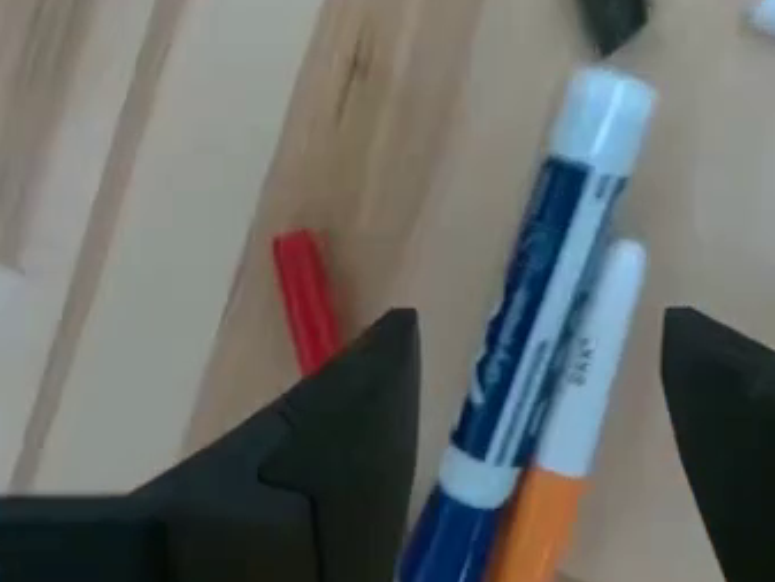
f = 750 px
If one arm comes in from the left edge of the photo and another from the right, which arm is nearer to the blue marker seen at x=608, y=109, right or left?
Right.

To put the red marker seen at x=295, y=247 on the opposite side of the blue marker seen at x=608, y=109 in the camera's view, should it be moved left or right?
Right.

